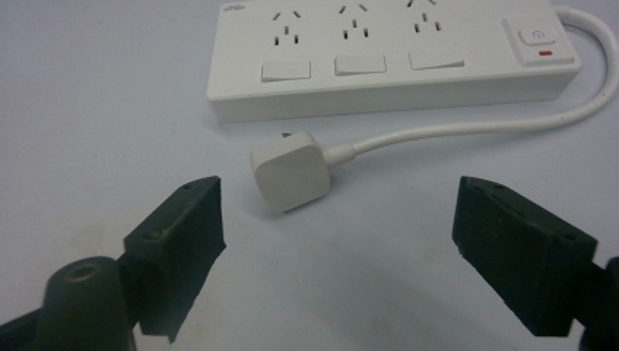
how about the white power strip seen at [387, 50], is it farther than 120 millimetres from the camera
yes
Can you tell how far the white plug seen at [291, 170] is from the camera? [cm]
15.6 centimetres
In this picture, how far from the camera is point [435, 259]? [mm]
158 millimetres
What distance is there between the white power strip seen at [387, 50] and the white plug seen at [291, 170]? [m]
0.097 metres
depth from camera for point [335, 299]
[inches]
6.1 inches
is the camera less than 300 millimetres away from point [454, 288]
yes
